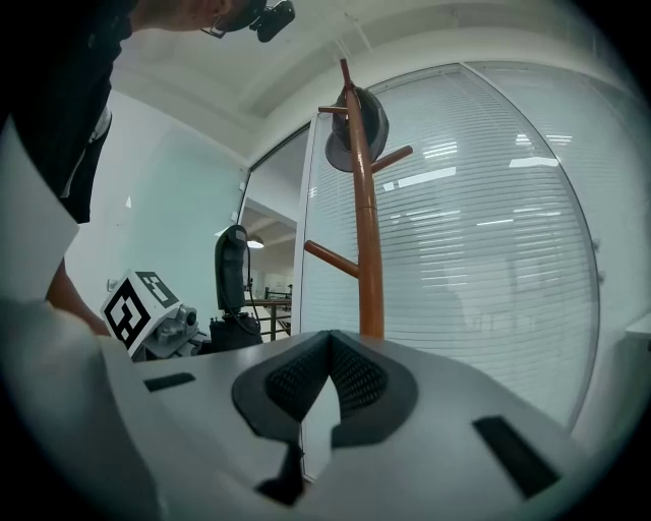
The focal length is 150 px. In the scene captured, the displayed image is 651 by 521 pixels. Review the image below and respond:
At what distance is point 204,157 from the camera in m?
1.022

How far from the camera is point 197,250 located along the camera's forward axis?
1000 millimetres

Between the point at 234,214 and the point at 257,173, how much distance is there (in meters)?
0.595

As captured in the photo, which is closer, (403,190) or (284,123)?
(403,190)

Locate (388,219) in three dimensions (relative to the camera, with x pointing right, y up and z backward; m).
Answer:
(0.202, 0.128, -0.488)

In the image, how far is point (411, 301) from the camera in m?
0.405

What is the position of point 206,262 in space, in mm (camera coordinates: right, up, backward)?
(-974, -37, -1051)

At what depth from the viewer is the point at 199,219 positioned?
1.022 meters

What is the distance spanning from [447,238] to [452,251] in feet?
0.135

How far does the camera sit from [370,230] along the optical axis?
19.1 centimetres

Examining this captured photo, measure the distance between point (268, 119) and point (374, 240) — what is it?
2201 millimetres

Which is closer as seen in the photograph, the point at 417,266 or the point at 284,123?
the point at 417,266

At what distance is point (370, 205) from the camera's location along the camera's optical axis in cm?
19.9

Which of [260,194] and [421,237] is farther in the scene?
[260,194]

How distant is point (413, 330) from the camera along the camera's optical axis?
1.263ft

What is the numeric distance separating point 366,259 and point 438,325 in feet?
1.175

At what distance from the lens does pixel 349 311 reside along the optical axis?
0.487 m

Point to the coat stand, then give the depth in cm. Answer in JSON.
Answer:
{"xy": [365, 234], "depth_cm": 19.3}
